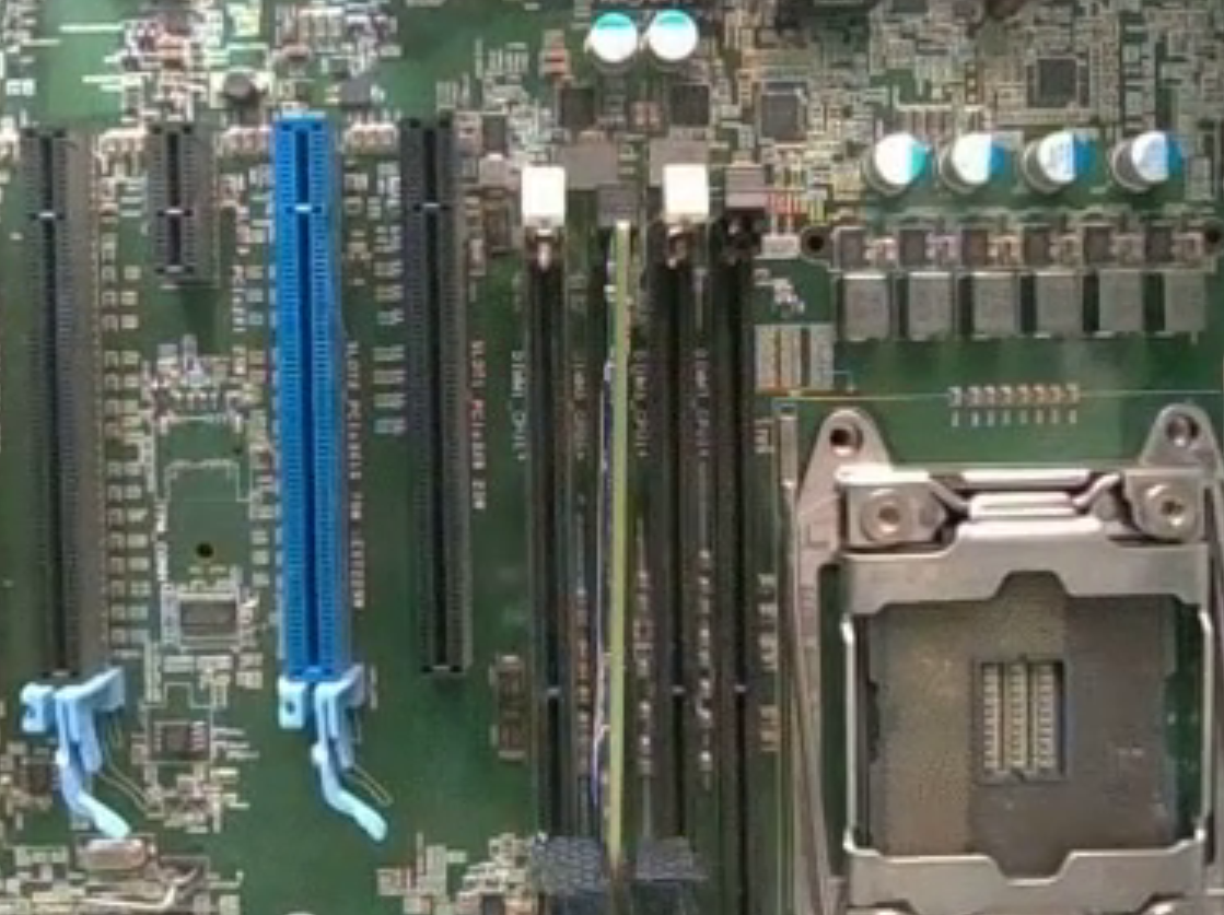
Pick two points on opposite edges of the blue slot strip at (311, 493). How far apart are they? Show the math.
Physical span: about 11.1 cm
Opposite edges: (285, 116), (334, 809)
Apparent span = sqrt((334 - 285)^2 + (809 - 116)^2) = 695 px
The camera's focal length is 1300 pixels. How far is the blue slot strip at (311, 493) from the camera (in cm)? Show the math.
Distance = focal length * physical span / apparent span = 1300 * 11.1 / 695 = 20.8 cm
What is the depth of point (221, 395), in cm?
21.9
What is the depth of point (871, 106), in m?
0.217
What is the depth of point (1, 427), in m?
0.218
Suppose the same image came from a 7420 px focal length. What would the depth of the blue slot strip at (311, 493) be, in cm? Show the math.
Distance = focal length * physical span / apparent span = 7420 * 11.1 / 695 = 118.5 cm
